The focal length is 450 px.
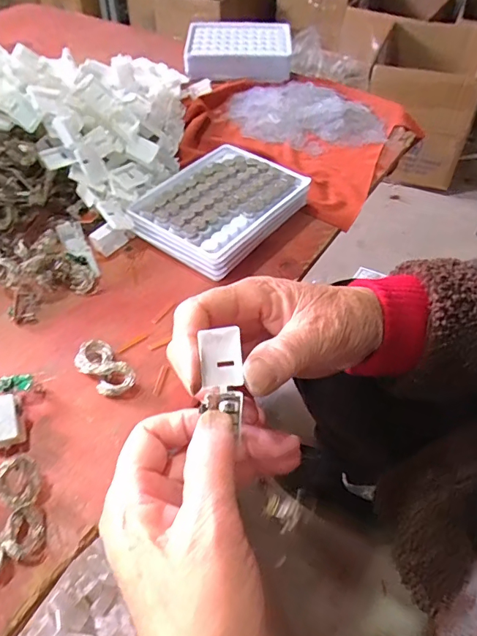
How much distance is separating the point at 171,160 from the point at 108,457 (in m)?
0.28

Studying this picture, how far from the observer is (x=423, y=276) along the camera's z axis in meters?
0.28

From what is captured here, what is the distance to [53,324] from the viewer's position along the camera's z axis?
1.012 feet

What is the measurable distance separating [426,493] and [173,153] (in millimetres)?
366

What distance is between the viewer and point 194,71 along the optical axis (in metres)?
0.56

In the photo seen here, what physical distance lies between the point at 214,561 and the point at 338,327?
128mm

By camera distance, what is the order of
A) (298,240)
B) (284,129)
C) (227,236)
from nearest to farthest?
(227,236) → (298,240) → (284,129)

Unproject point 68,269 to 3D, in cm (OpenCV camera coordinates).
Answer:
(-12.4, -3.6, 32.6)

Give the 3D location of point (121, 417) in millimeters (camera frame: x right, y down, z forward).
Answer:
(-69, 59, 264)

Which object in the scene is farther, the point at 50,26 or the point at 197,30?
the point at 50,26

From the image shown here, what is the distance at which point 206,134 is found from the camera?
0.48 meters

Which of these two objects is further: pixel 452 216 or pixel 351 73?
pixel 351 73

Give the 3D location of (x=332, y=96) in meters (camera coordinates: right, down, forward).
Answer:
(0.108, -0.254, 0.511)

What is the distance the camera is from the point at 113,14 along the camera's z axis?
2.01 meters

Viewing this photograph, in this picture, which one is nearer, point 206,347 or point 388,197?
point 206,347

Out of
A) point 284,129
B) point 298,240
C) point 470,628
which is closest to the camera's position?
point 470,628

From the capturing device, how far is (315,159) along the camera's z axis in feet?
1.49

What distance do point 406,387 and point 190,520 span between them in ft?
0.65

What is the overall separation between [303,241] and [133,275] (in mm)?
143

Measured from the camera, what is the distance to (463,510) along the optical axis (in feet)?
1.08

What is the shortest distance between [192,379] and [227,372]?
0.02 metres

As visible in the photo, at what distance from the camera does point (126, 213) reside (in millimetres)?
349

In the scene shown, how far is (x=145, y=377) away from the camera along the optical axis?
28.4 centimetres
